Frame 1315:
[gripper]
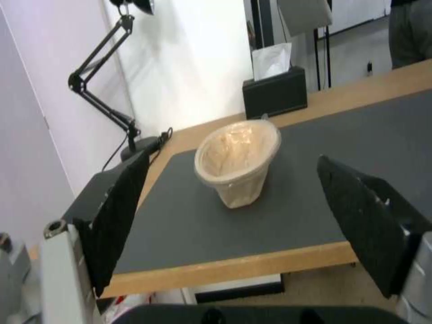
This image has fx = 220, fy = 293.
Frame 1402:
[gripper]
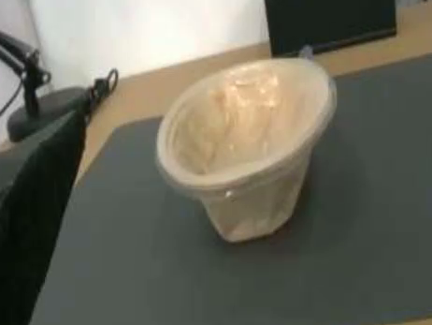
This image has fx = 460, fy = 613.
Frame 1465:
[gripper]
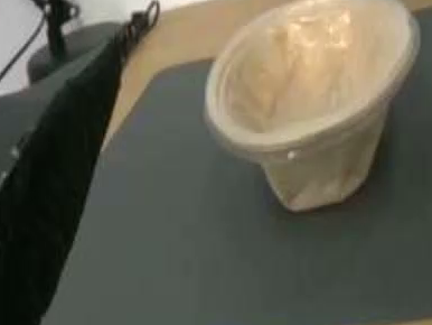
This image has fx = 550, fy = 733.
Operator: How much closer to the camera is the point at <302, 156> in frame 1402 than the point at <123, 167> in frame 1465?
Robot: 20.0cm.
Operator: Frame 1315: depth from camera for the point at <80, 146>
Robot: Roughly 102.3cm.
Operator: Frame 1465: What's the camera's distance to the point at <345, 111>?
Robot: Roughly 30.8cm.
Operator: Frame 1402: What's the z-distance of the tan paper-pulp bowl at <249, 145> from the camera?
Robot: Roughly 45.1cm.
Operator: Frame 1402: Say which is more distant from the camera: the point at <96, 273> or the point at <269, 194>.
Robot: The point at <96, 273>.
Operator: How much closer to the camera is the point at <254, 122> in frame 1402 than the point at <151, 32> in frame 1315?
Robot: 39.3cm.
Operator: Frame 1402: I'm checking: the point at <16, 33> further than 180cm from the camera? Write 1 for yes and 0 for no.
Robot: 0
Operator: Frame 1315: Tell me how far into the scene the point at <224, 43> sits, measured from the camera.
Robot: Roughly 82.9cm.
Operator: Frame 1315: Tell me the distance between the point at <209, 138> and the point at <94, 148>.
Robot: Roughly 79.1cm.
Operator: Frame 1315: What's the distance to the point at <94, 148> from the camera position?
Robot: Roughly 101.6cm.
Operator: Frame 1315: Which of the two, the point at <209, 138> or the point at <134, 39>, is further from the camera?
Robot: The point at <134, 39>.
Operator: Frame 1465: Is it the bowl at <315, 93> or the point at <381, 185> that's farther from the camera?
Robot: The bowl at <315, 93>.
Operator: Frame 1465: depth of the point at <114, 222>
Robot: Roughly 46.1cm.
